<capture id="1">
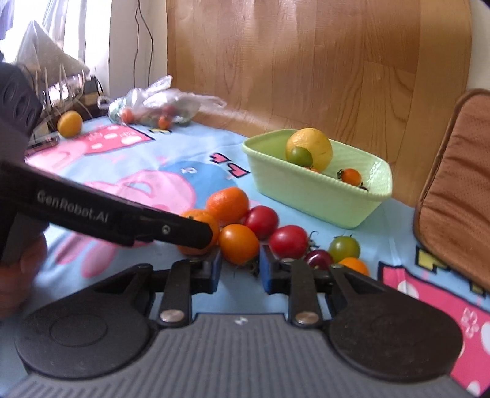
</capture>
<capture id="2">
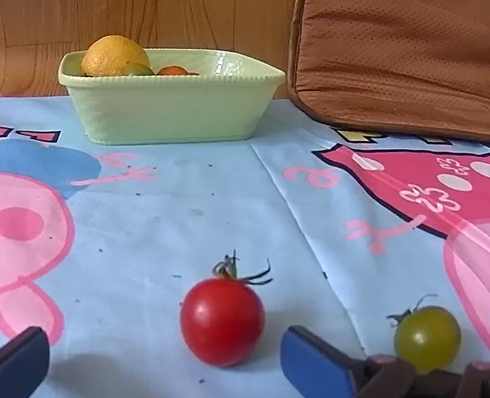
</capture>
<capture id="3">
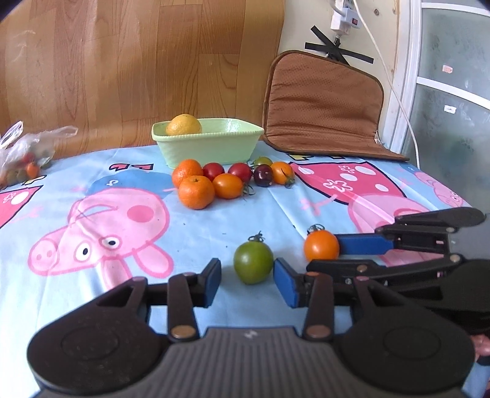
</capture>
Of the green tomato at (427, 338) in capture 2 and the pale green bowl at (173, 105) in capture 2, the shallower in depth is the green tomato.
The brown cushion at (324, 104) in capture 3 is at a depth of 0.51 m.
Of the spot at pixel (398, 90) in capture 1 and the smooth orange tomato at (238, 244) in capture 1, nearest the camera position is the smooth orange tomato at (238, 244) in capture 1.
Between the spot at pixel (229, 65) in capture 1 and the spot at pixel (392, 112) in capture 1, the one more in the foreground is the spot at pixel (392, 112) in capture 1.
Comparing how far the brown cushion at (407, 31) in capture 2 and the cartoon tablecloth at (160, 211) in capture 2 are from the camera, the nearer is the cartoon tablecloth.
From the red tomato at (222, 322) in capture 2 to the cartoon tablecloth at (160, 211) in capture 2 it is 0.11 m.
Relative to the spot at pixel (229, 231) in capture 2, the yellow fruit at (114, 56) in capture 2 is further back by 0.13 m.
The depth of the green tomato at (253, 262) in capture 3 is 0.14 m.
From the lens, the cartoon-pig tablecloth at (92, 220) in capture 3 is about 0.20 m away.
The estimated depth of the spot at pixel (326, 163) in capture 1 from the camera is 0.29 m.
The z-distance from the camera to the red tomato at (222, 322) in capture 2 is 0.15 m.
